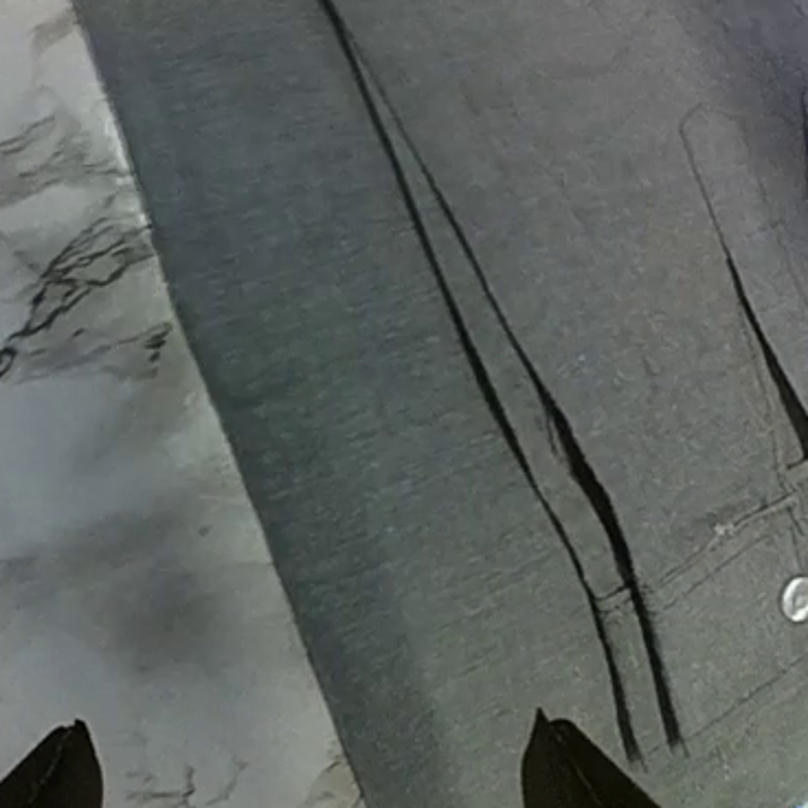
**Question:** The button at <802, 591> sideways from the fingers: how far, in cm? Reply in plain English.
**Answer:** Roughly 13.8 centimetres right.

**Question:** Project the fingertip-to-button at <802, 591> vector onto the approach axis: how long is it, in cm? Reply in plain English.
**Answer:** Roughly 6.8 centimetres ahead of the tips.

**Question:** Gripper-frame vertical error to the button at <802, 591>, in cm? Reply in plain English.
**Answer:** The gripper should go 3.7 centimetres down.

